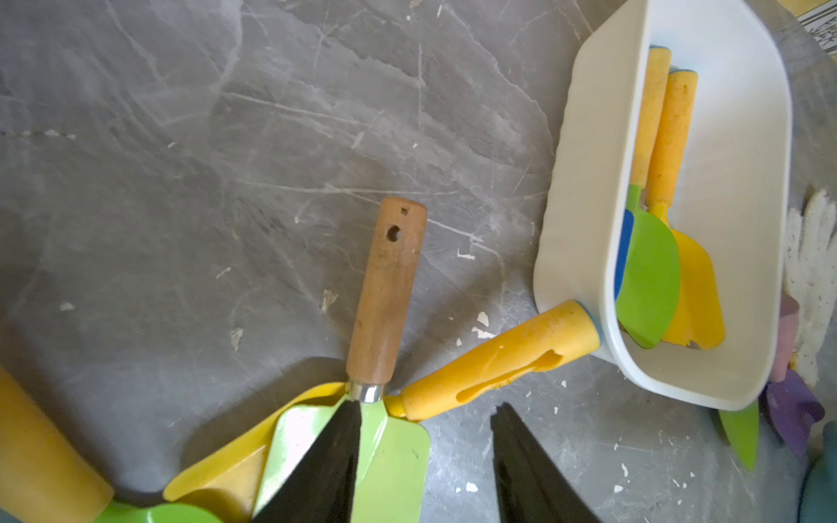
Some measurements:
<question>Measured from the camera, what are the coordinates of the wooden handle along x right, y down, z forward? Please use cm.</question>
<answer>(-1.4, 1.5, 12.9)</answer>
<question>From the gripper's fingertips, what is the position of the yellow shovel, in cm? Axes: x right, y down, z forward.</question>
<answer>(3.8, -0.4, 4.5)</answer>
